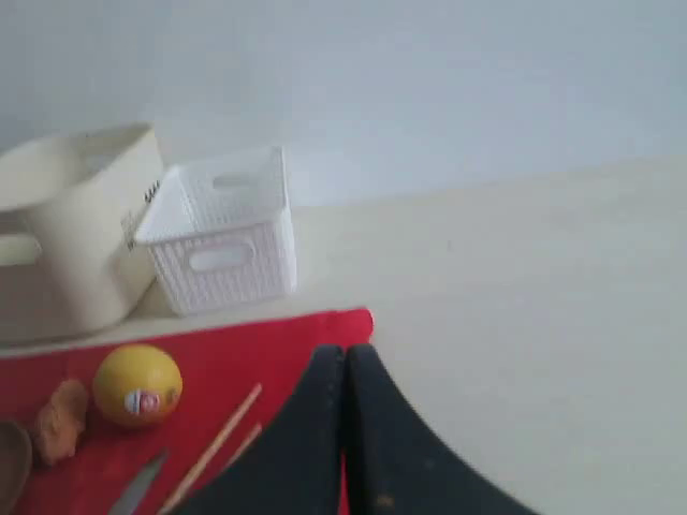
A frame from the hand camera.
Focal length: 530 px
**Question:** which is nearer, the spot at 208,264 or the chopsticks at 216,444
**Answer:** the chopsticks at 216,444

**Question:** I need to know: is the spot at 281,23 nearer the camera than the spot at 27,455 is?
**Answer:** no

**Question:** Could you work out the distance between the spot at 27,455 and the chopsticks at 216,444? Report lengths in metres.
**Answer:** 0.13 m

